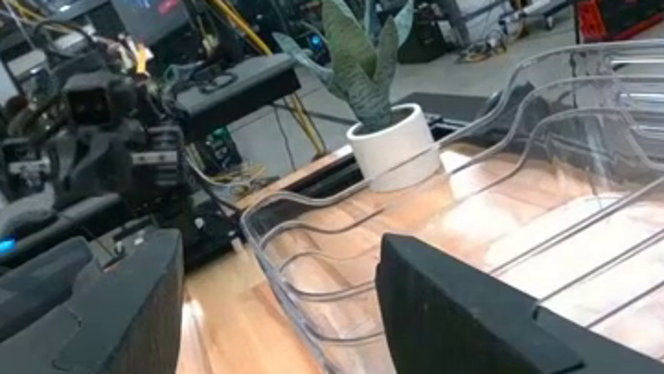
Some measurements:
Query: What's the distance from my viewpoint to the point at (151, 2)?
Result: About 1.155 m from the camera.
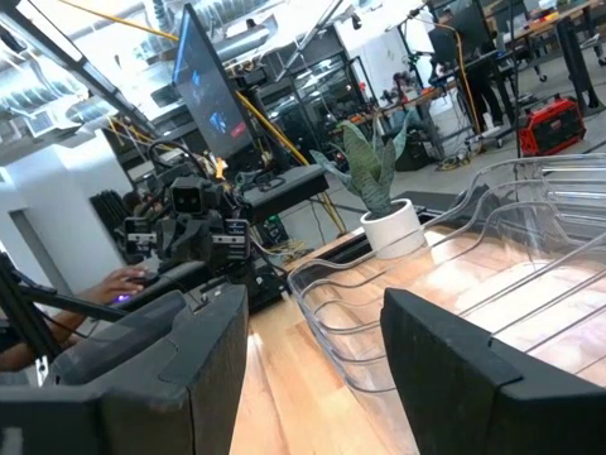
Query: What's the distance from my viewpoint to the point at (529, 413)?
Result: About 0.055 m from the camera.
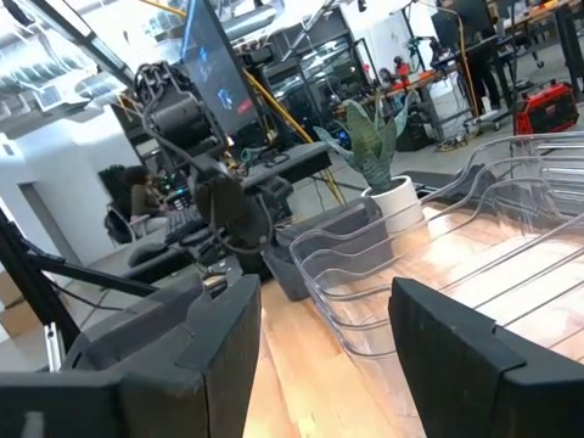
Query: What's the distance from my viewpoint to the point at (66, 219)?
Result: About 4.911 m from the camera.
